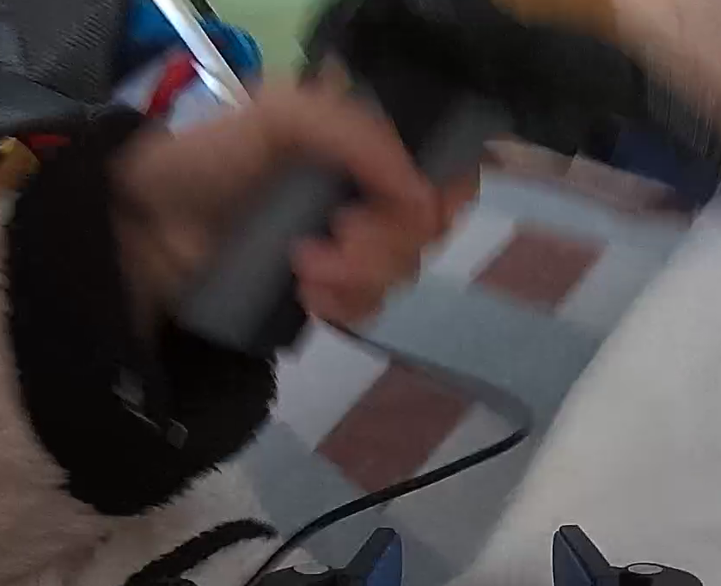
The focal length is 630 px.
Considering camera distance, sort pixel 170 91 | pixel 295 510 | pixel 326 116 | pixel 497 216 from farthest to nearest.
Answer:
pixel 170 91
pixel 497 216
pixel 295 510
pixel 326 116

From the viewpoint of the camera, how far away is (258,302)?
0.175m

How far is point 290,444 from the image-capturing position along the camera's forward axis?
1.163ft

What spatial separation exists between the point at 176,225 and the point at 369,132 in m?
0.060

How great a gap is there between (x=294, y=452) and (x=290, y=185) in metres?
0.211

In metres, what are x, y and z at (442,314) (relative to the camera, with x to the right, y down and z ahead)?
(0.047, 0.013, 0.367)

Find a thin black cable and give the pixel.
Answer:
(415, 482)

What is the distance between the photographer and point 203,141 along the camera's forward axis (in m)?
0.177

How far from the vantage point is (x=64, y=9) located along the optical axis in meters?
0.754

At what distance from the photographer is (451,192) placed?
18.1 centimetres

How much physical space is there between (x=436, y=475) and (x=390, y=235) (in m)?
0.146

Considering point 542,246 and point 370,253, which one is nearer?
point 370,253

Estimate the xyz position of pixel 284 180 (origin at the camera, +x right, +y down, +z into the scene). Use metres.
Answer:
(-0.021, -0.031, 0.175)

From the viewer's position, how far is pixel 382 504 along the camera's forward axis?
0.286 m

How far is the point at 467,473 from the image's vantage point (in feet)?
0.901

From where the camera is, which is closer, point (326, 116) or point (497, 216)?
point (326, 116)

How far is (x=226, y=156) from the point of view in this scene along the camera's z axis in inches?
6.95

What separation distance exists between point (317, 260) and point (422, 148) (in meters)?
0.042
